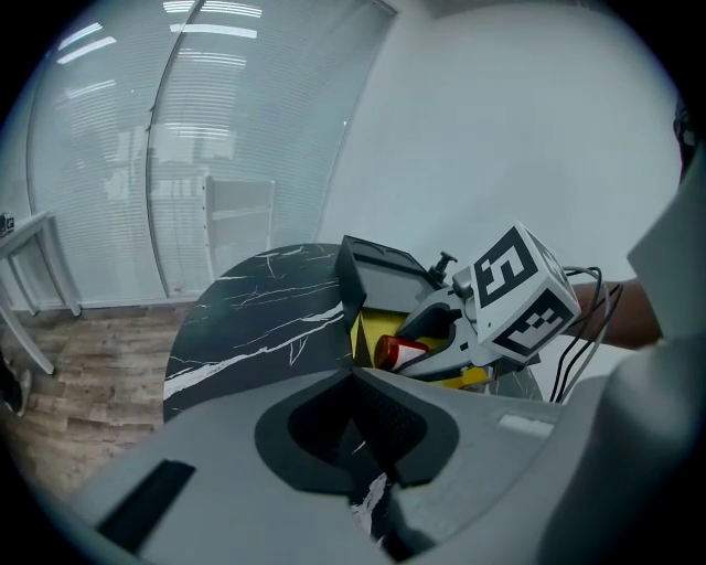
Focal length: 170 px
Input: Can you tell if point [307, 208] is closer to the camera than point [235, 264]? Yes or no?
Output: no
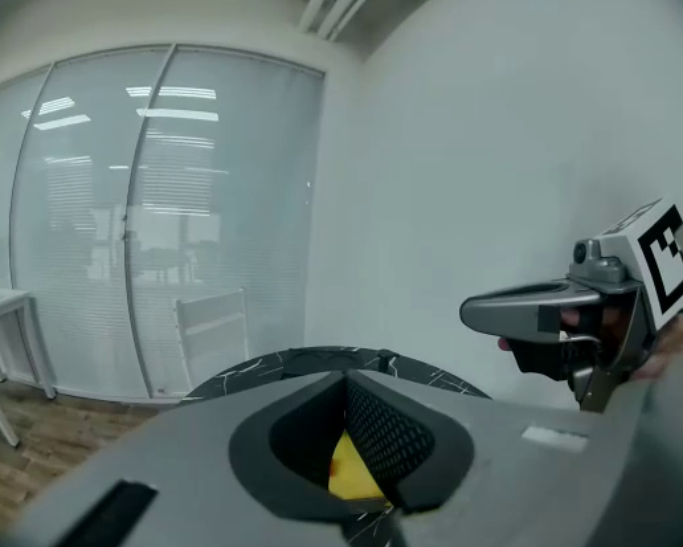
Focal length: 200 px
Input: Can you tell if point [497, 223] is closer to the camera than point [183, 247]? Yes or no?
Output: yes
